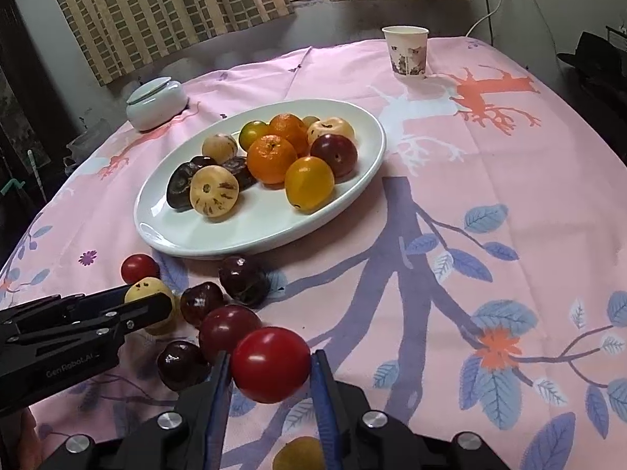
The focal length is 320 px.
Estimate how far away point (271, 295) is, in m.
0.22
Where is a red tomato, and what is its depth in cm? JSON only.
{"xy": [270, 361], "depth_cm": 11.7}
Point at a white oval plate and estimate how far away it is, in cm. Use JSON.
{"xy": [261, 221], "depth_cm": 26.5}
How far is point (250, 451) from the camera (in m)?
0.16
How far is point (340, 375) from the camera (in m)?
0.17
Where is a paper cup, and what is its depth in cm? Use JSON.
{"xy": [405, 41], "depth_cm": 33.3}
